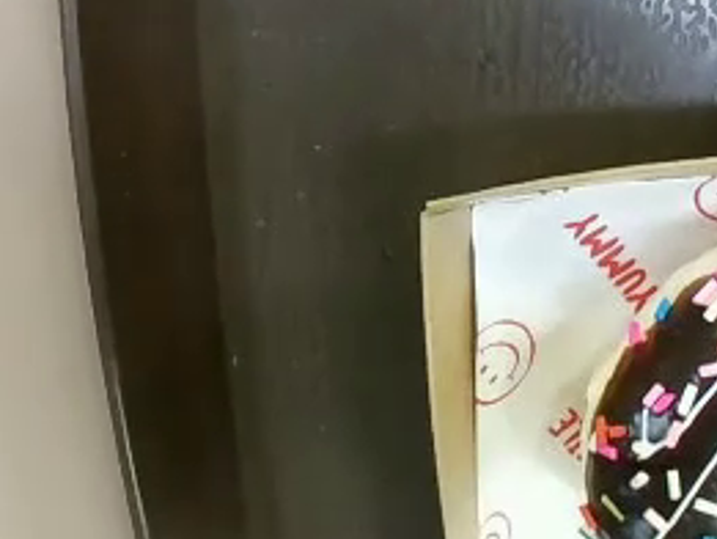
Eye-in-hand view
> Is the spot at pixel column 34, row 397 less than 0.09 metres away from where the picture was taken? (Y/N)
N
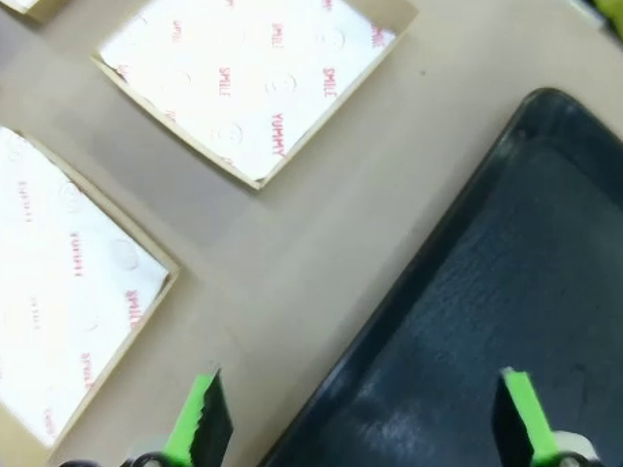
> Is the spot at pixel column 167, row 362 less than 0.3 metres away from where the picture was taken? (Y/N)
Y
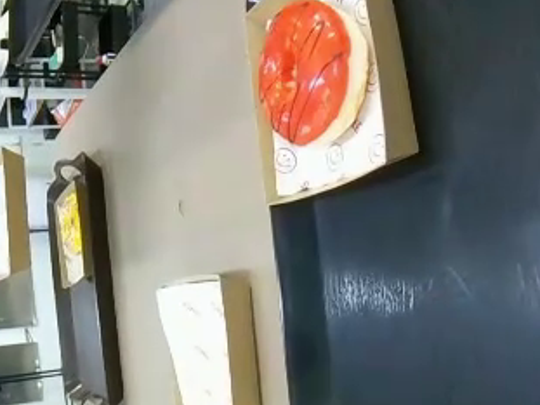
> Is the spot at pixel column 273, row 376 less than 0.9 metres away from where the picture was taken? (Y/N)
Y
